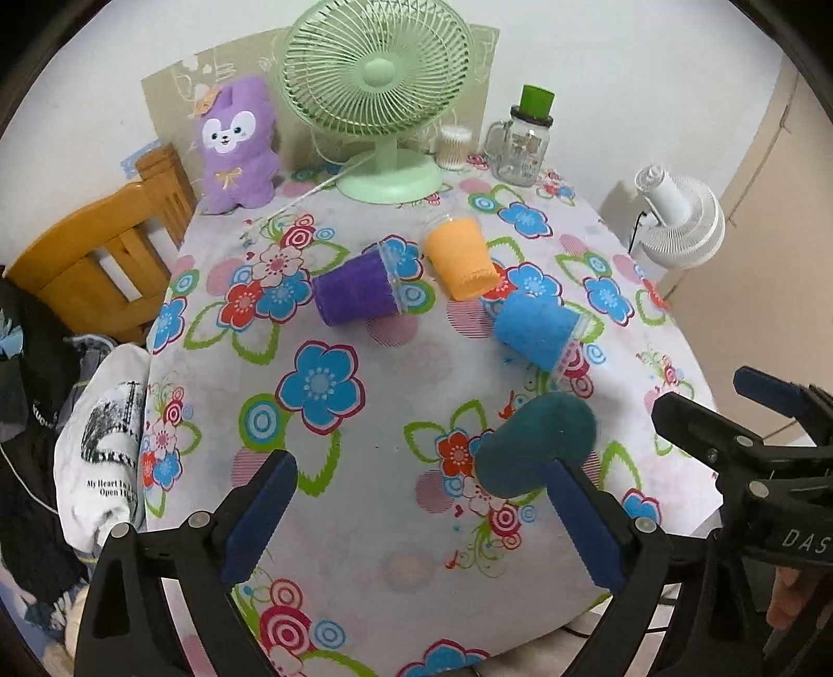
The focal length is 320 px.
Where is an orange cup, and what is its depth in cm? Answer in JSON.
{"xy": [455, 248], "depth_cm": 31.4}
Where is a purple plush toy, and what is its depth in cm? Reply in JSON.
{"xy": [235, 130], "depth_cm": 31.7}
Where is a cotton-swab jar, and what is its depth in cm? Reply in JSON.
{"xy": [455, 139], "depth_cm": 44.4}
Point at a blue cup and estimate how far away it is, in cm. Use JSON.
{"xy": [533, 325], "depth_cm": 27.6}
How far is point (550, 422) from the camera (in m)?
0.175
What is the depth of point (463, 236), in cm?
31.3
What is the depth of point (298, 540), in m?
0.224
